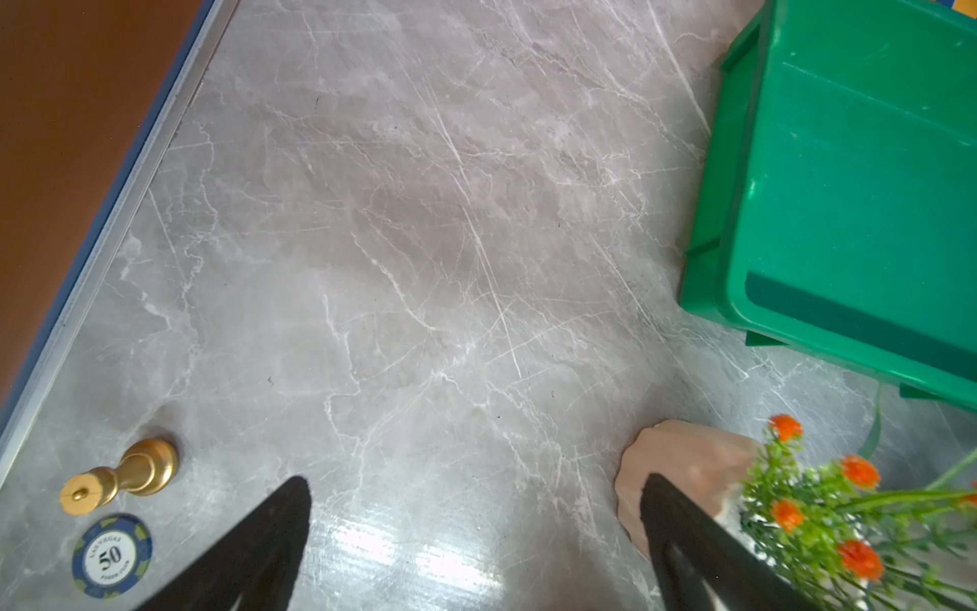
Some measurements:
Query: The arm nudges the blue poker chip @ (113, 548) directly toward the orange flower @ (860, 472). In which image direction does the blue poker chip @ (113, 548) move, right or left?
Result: Right
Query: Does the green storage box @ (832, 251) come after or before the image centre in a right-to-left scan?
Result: Before
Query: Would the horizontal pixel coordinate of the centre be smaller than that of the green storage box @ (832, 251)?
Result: Yes
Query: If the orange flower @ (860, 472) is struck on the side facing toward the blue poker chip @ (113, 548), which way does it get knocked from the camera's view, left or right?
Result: Right
